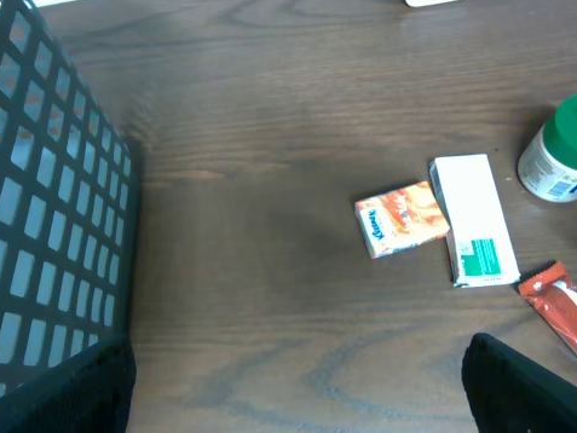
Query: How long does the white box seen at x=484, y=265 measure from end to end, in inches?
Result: about 5 in
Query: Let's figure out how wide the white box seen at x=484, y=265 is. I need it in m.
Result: about 0.05 m
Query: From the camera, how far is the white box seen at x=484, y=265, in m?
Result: about 0.34 m
